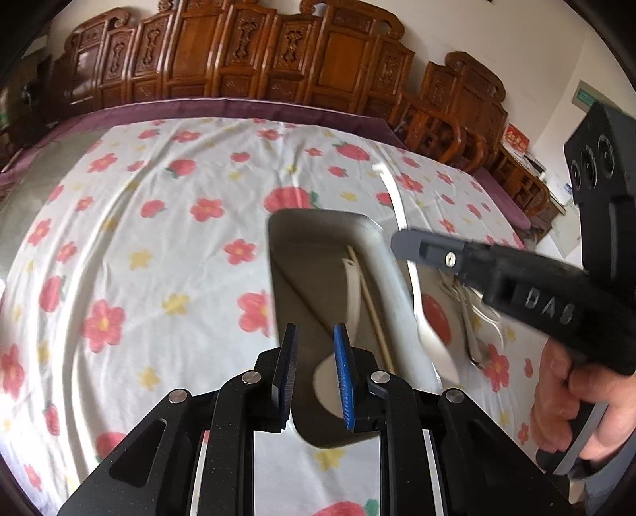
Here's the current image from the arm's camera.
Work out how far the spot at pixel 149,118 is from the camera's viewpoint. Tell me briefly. Estimated at 24.8 inches.
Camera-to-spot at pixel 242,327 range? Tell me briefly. The camera is 8.3 inches from the spot at pixel 242,327.
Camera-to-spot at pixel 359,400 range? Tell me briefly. I'd estimate 2.9 inches.
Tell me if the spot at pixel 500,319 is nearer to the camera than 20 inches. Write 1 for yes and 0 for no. 1
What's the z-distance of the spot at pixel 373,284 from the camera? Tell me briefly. Somewhere near 10.5 inches.
